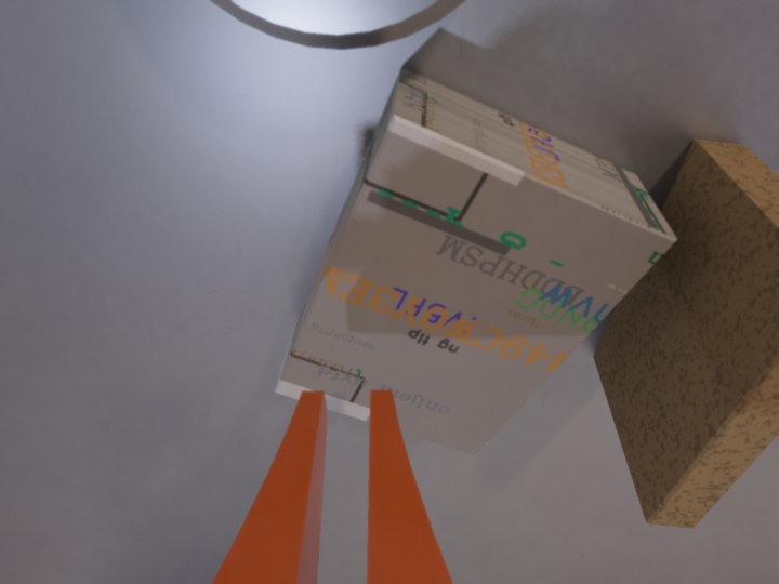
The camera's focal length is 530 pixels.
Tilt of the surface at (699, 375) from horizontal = 90 degrees
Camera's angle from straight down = 39 degrees
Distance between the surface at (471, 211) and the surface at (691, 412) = 0.080 metres
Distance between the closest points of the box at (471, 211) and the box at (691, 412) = 0.012 metres
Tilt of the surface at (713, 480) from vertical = 90 degrees
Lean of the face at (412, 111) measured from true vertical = 0 degrees
